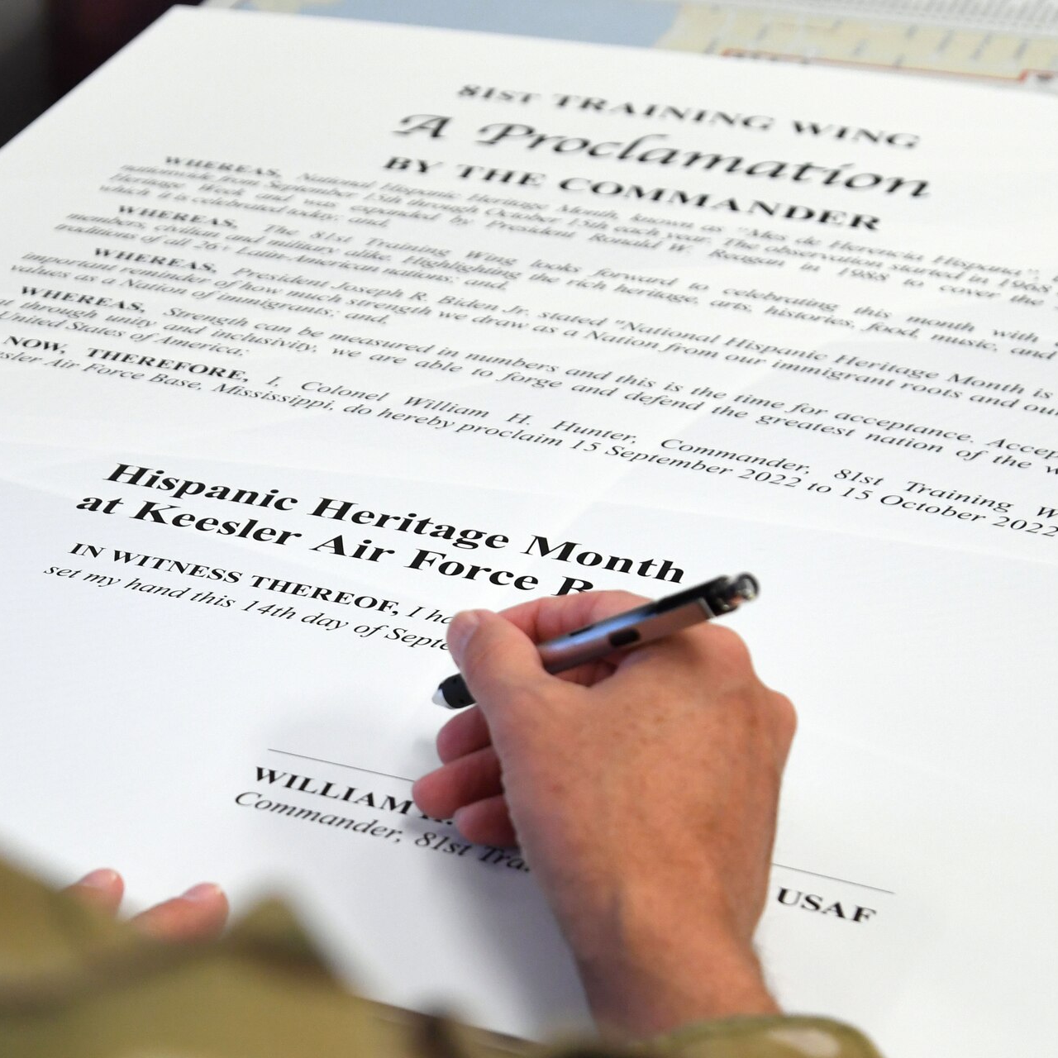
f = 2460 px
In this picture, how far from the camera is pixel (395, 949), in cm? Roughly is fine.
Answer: 91
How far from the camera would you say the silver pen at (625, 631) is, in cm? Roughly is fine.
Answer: 94
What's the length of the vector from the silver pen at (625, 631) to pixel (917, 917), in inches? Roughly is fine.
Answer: 6
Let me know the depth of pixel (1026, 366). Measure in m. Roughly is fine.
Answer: 1.20
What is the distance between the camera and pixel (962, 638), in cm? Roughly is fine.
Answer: 103
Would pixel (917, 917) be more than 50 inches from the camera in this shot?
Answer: No
